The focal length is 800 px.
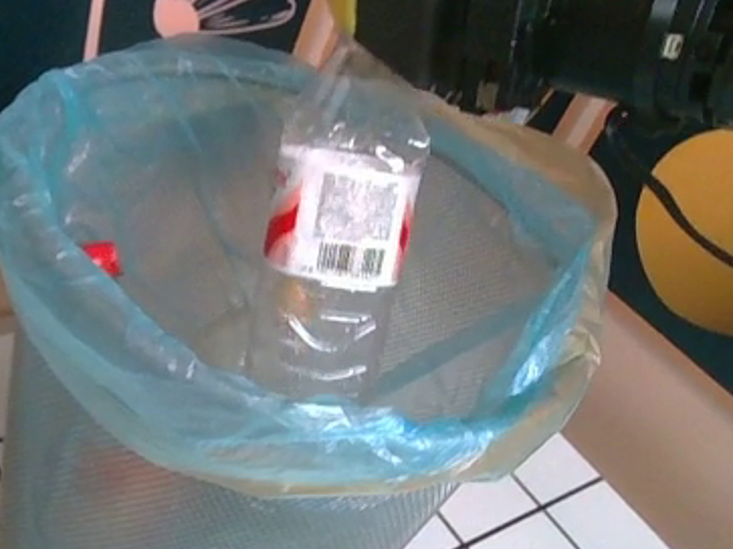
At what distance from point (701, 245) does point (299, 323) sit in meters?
0.51

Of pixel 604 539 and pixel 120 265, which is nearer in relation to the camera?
pixel 120 265

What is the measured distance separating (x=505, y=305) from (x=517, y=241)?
3.3cm

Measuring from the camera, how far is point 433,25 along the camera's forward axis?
11.14 inches

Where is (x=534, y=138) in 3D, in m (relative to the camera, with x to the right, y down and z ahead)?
(0.084, -0.069, 0.423)

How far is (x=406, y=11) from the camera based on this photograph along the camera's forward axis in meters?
0.29

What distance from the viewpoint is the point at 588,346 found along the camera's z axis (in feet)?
1.10

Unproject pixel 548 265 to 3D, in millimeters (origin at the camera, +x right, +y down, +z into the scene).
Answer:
(84, -4, 390)

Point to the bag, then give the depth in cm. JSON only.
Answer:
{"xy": [130, 142], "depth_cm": 40.1}

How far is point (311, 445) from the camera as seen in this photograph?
0.802ft

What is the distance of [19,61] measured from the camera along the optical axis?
0.50 meters

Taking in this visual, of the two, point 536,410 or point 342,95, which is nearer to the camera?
point 536,410

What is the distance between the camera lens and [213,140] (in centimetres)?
43.7

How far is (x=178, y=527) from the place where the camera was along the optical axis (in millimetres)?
301

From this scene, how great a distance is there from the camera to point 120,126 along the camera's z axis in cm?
38.8

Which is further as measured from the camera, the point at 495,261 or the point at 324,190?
the point at 495,261

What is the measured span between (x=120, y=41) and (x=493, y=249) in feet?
0.99

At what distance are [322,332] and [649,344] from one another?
1.691ft
